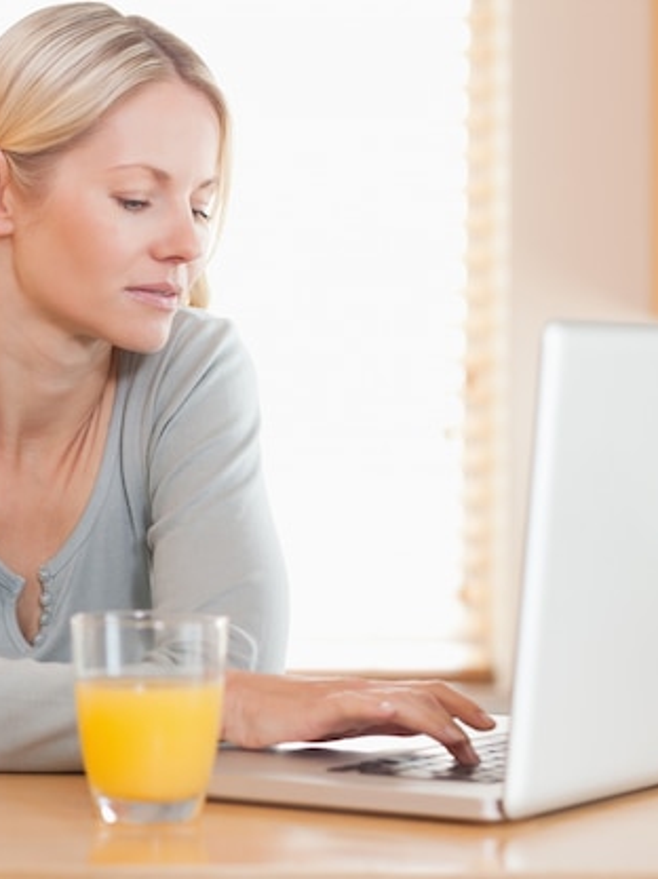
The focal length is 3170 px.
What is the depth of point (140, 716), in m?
1.559
